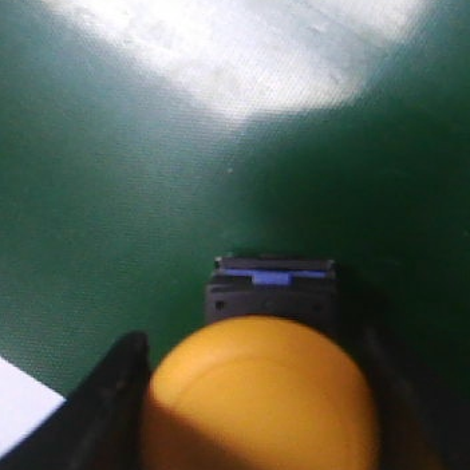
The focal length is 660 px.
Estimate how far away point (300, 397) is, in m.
0.093
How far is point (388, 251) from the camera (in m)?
0.169
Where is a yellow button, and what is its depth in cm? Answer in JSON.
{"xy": [260, 421], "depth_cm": 9.2}
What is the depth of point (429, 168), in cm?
16.6
